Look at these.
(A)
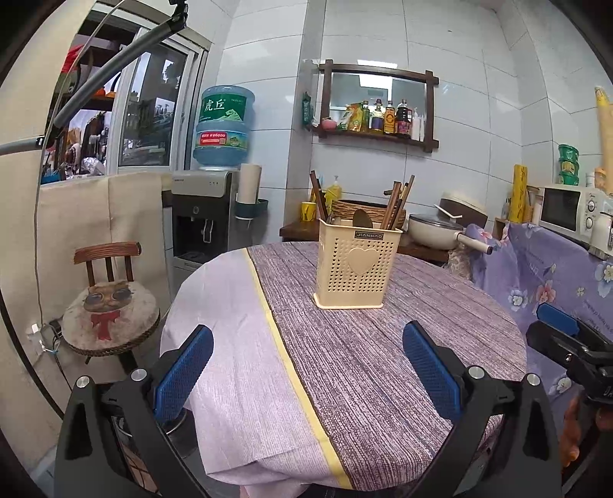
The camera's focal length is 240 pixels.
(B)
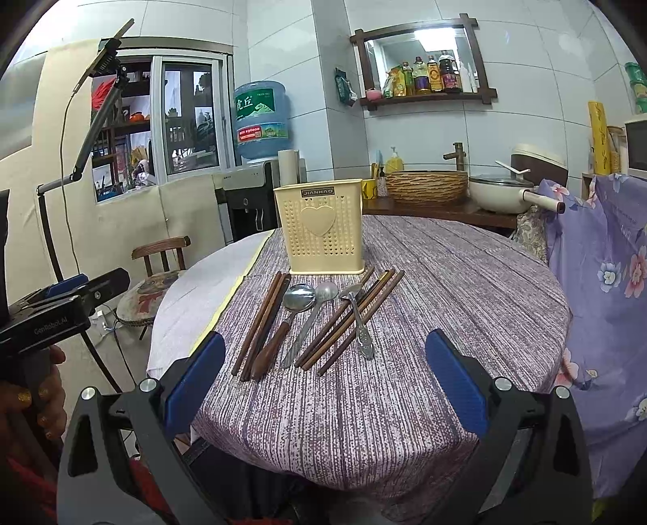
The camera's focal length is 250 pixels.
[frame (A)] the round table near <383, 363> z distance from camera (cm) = 28.5
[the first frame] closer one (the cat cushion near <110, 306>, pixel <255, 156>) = cat cushion near <110, 306>
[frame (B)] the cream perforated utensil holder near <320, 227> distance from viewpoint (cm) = 39.8
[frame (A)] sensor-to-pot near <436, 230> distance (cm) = 90.1
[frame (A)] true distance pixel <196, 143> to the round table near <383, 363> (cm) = 107.1
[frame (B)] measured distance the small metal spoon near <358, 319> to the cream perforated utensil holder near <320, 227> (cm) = 17.3
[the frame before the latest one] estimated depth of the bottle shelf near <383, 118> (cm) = 114.4
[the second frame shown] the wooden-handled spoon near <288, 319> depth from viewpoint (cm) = 30.7
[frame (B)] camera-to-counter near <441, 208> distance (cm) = 86.7
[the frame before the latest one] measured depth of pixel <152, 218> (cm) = 87.1
